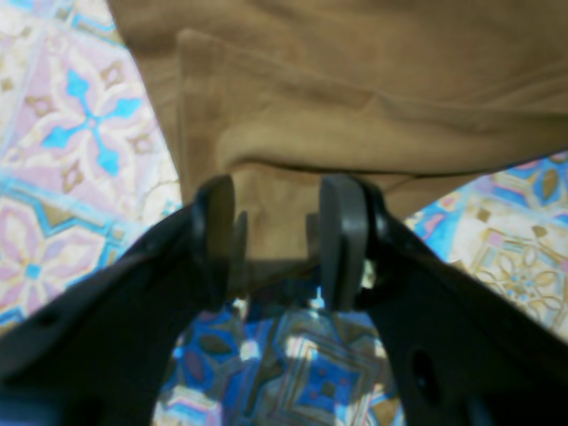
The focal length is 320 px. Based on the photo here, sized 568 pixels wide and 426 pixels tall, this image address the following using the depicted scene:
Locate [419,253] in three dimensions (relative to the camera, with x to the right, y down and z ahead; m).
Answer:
(0.034, 0.010, 0.080)

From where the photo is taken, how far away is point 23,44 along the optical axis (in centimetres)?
19.5

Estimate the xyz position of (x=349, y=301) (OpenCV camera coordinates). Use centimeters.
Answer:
(1.9, 2.6, 9.5)

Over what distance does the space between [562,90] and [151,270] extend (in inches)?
9.43

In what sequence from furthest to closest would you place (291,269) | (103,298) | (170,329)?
(291,269)
(170,329)
(103,298)

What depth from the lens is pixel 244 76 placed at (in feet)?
0.62

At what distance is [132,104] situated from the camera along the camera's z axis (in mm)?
193

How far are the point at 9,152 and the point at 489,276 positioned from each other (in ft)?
0.96

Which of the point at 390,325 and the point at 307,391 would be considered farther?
the point at 307,391

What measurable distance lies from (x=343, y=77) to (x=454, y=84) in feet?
0.22

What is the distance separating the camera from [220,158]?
188 millimetres

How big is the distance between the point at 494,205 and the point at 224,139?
166mm

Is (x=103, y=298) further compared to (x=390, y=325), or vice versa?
(x=390, y=325)

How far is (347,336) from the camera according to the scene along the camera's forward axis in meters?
0.18

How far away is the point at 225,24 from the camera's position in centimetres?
18.7

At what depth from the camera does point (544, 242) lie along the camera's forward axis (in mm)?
190

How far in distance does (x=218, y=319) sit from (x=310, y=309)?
0.05m

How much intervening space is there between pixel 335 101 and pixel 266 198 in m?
0.07

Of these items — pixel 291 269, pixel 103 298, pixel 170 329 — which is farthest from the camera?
pixel 291 269

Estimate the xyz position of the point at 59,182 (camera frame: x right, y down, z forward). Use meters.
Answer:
(-0.131, -0.018, 0.189)

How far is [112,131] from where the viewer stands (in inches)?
7.54

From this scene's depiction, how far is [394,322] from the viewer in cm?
8.5

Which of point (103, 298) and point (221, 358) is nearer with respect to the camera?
point (103, 298)
